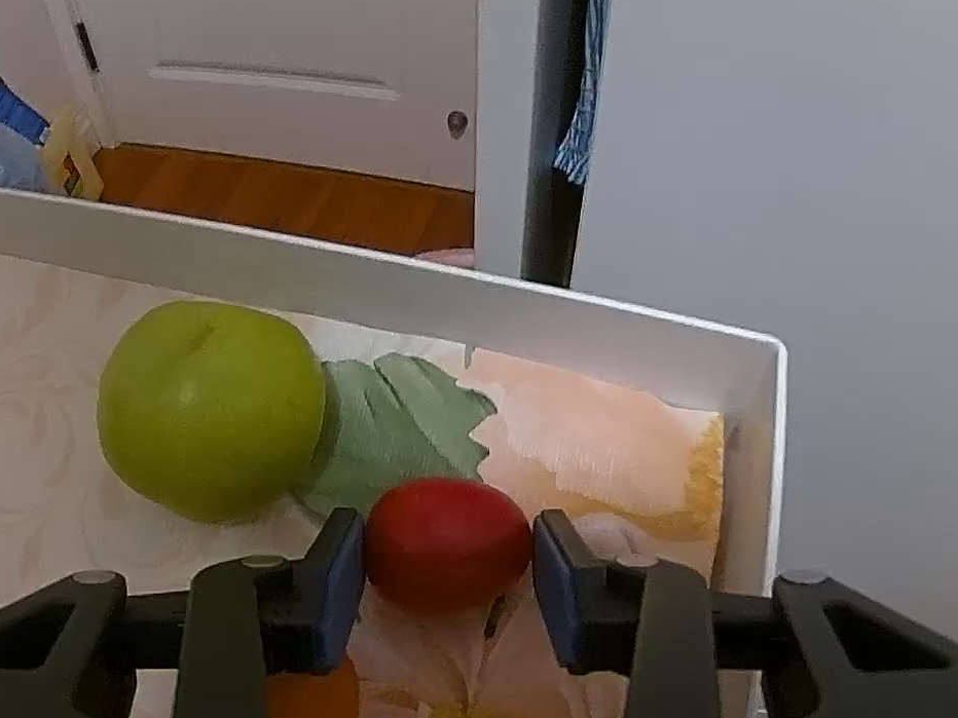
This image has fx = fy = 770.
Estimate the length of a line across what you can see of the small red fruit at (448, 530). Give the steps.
True size ≈ 2.6 cm
Opposite edges: (448, 479), (448, 616)
Size in pixels = 616 − 479 = 137 px
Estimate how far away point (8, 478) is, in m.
0.189
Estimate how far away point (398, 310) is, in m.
0.191
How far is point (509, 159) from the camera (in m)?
0.246
